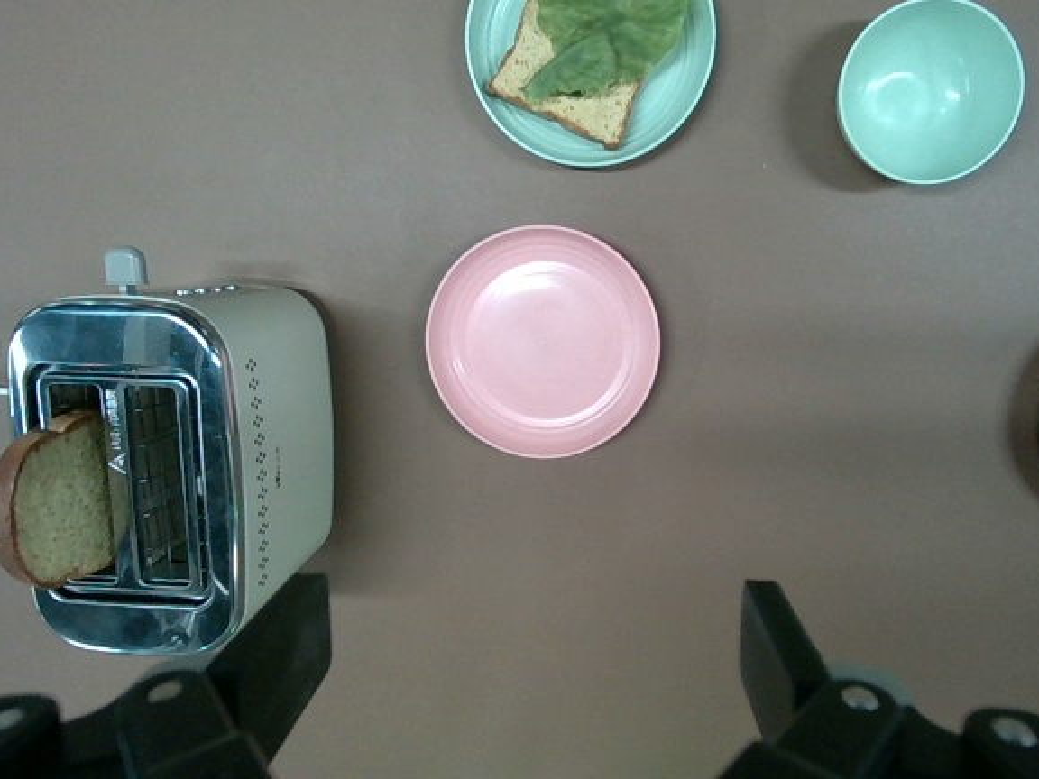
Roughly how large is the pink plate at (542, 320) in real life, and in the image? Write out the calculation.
Real size ≈ 19.9 cm
Opposite edges: (426, 341), (659, 341)
Size in pixels = 659 - 426 = 233 px
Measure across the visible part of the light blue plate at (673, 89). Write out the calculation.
Real size ≈ 20.0 cm
Opposite edges: (466, 40), (715, 40)
Size in pixels = 715 - 466 = 249 px
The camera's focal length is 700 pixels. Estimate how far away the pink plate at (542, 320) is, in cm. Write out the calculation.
Depth = focal length * real size / size in pixels = 700 * 19.9 / 233 = 59.8 cm
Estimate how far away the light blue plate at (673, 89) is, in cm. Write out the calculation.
Depth = focal length * real size / size in pixels = 700 * 20.0 / 249 = 56.2 cm
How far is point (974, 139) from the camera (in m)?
0.538
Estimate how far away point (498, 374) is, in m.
0.615
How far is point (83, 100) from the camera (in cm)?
60.1
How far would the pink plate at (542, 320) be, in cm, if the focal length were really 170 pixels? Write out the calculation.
Depth = focal length * real size / size in pixels = 170 * 19.9 / 233 = 14.5 cm
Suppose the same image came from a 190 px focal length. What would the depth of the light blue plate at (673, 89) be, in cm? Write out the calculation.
Depth = focal length * real size / size in pixels = 190 * 20.0 / 249 = 15.3 cm
